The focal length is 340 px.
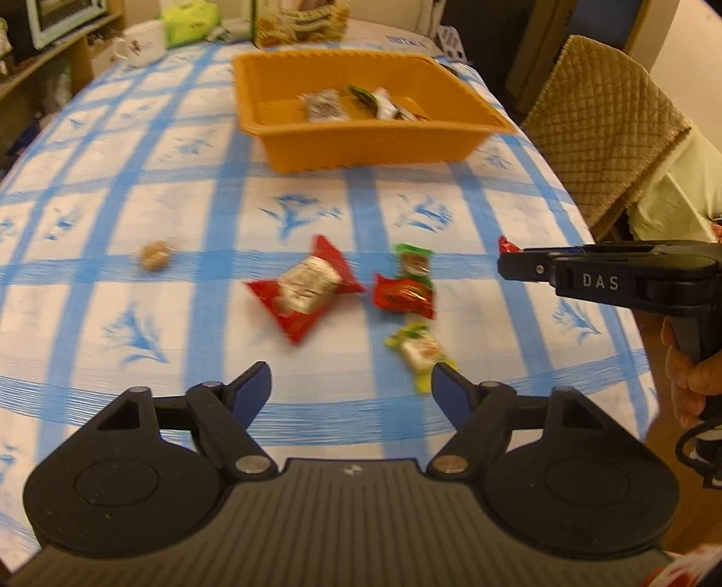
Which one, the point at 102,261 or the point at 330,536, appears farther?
the point at 102,261

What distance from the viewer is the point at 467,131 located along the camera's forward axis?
0.29 metres

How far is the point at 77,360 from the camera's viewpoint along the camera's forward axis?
0.17 metres

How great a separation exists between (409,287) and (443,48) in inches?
20.19

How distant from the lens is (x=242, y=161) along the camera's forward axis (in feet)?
0.99

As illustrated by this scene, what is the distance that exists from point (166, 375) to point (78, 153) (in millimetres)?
341

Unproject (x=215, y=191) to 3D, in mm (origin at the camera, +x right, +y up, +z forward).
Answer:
(-122, 85, 276)

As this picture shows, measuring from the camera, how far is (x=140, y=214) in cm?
25.2

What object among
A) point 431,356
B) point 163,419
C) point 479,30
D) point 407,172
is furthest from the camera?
point 479,30

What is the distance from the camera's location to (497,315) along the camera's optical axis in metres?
0.24

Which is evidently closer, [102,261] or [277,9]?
[102,261]

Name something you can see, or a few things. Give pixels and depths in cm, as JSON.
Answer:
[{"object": "big red packet", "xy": [307, 289], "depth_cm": 20.5}, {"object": "yellow-green candy", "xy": [418, 350], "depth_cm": 20.7}, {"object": "round brown sweet", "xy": [156, 256], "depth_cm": 22.1}]

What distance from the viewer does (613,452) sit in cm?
5.1

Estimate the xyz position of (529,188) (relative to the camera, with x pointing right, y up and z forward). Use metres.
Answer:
(0.210, 0.115, 0.349)

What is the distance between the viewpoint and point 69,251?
22.1 centimetres

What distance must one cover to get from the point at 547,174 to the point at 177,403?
1.523 ft

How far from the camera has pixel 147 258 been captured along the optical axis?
0.717ft

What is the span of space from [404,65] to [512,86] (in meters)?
2.77
